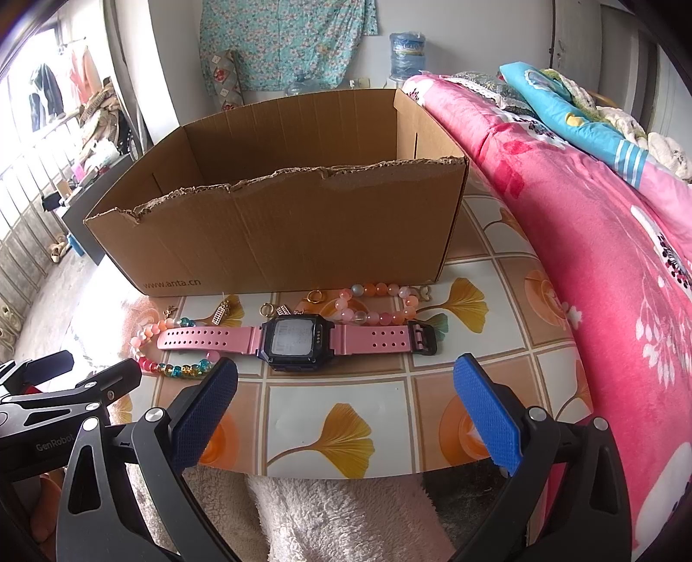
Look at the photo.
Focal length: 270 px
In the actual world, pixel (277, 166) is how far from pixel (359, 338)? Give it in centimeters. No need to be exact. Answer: 29
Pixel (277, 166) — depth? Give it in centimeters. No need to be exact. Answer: 35
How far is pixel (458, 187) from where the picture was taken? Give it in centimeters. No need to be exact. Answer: 14
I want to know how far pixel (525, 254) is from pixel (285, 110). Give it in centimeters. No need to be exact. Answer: 33
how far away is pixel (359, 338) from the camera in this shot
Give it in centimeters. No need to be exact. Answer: 18
